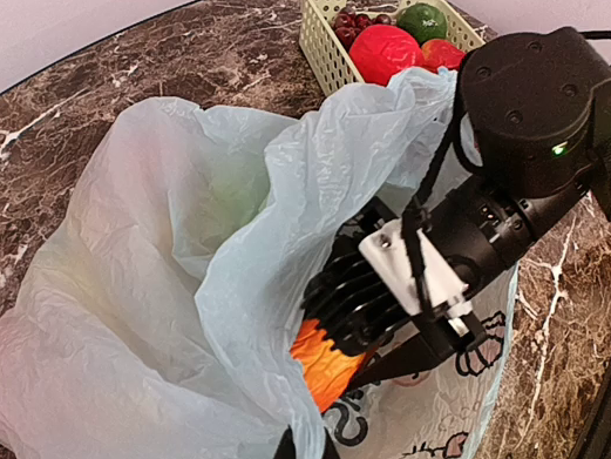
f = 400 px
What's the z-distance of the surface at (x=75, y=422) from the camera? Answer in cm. 19.7
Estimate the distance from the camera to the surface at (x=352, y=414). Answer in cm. 23.8
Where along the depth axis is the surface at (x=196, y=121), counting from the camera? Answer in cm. 30.0
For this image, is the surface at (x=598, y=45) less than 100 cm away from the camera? Yes
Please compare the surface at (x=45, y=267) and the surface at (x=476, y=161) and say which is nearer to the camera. surface at (x=476, y=161)
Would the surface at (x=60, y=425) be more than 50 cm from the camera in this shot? No
